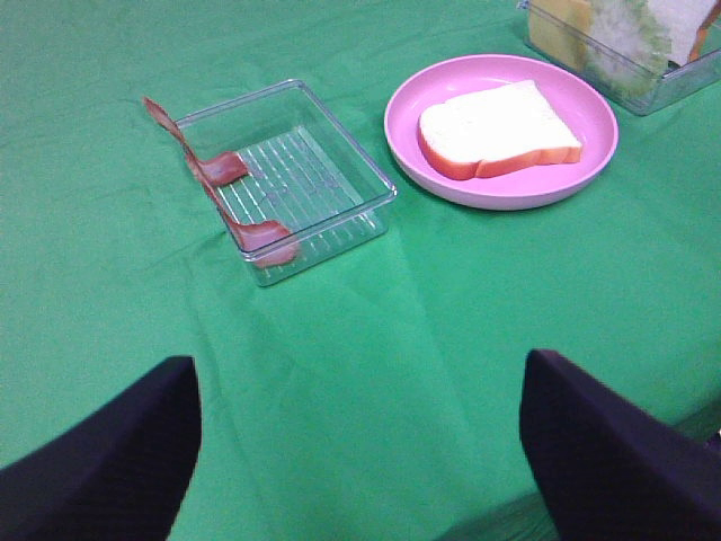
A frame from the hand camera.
**Question:** Set the gripper width for the bread at [501, 130]: how wide is it? I need it in m.
**Answer:** 0.131 m

**Question:** The plate at [539, 185] to the bread at [501, 130], how far? I need it in m.
**Answer:** 0.063 m

**Question:** Camera-to-plate at [539, 185] range? I need it in m.
**Answer:** 0.497 m

**Question:** Camera distance of the bread at [501, 130]? I need it in m.
**Answer:** 0.515 m

